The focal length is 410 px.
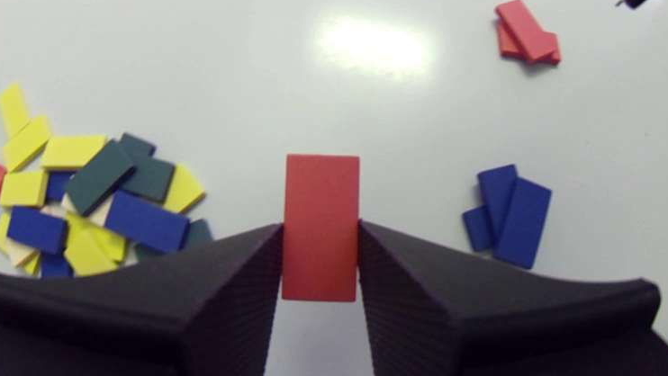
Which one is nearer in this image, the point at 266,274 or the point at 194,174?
the point at 266,274

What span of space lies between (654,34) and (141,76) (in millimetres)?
373

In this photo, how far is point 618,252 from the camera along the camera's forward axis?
19.6cm

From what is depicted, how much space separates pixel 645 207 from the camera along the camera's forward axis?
0.201 metres

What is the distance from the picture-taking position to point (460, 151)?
0.209 meters

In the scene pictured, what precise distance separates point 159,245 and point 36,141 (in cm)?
11.4

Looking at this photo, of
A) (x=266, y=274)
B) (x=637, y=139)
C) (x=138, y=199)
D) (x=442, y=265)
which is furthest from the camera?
(x=637, y=139)

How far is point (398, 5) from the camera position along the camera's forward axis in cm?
23.0

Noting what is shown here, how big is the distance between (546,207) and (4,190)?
309 mm

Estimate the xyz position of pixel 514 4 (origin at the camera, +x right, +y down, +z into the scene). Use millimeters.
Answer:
(115, -111, 219)

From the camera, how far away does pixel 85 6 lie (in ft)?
0.759

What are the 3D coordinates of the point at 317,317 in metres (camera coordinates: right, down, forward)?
(-0.008, 0.063, 0.191)

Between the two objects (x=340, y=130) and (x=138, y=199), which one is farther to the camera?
(x=340, y=130)

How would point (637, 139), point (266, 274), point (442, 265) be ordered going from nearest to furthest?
point (442, 265), point (266, 274), point (637, 139)

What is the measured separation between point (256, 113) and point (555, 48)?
0.184 meters

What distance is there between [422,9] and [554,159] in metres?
0.120

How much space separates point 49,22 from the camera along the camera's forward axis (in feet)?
0.751

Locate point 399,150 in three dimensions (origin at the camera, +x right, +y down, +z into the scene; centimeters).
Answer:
(3.4, -1.9, 20.9)

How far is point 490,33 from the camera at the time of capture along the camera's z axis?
0.743ft

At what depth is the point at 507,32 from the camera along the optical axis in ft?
0.724

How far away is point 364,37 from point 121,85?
149 mm

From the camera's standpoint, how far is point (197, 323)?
0.055 m

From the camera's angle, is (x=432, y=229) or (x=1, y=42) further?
(x=1, y=42)
